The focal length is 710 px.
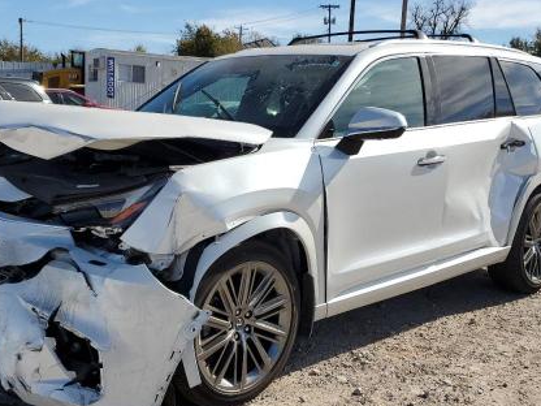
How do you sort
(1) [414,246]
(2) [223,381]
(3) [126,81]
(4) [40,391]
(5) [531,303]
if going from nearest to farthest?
(4) [40,391] → (2) [223,381] → (1) [414,246] → (5) [531,303] → (3) [126,81]

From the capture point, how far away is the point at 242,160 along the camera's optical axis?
3368 mm

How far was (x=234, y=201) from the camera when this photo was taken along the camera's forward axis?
321cm

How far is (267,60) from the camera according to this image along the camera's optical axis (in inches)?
182

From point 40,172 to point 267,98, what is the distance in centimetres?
147

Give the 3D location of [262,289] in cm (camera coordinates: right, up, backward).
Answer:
(-4, -43, -350)

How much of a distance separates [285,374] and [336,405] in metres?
0.43

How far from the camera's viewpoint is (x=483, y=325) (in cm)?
503

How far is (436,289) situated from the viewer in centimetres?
587

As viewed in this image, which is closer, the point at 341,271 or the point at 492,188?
the point at 341,271

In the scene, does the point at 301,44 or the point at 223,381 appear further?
the point at 301,44

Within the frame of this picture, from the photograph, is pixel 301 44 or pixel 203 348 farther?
pixel 301 44

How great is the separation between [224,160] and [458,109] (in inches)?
85.8

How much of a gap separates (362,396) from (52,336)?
1754 millimetres

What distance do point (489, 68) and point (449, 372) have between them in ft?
7.70

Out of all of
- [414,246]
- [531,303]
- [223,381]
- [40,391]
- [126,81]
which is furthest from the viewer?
[126,81]

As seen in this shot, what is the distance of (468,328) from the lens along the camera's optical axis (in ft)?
16.3

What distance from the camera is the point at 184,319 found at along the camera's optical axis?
2945 millimetres

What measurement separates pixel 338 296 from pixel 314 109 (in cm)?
103

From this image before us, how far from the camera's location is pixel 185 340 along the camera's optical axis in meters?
2.97

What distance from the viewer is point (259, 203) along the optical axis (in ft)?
11.0

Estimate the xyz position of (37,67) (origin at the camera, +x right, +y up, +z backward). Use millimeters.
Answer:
(-13525, 7875, -40803)

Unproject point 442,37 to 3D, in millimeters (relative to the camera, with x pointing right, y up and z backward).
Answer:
(1349, 1299, -5697)
